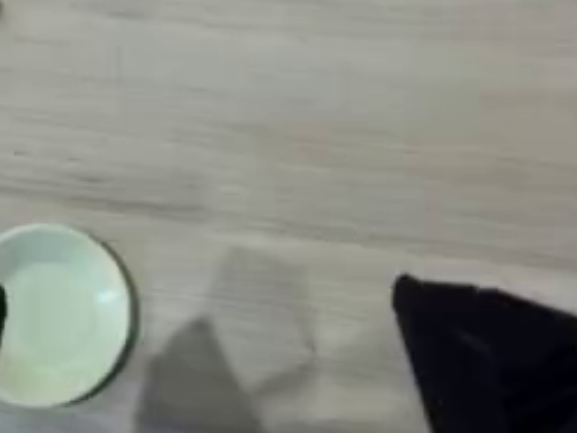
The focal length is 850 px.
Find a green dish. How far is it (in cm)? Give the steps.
Position in the image: (70, 299)
Edge pixels: (28, 227), (78, 399)
Apparent size = sqrt((78 - 28)^2 + (399 - 227)^2) = 179 px
Real size: about 7.8 cm
Distance from the camera = focal length * real size / apparent size = 850 * 7.8 / 179 = 37.0 cm
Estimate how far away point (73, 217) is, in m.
0.384
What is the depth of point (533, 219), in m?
0.356
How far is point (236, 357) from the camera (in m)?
0.365
